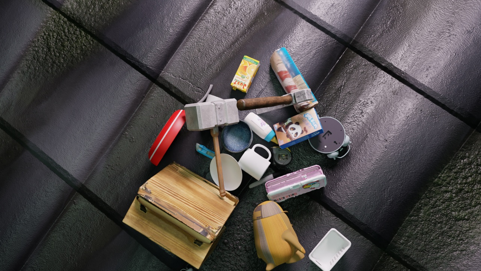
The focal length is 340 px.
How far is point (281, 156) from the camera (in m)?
1.167
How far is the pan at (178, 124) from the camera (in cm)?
118.4
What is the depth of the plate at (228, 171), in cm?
119.8
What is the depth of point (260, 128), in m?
1.172
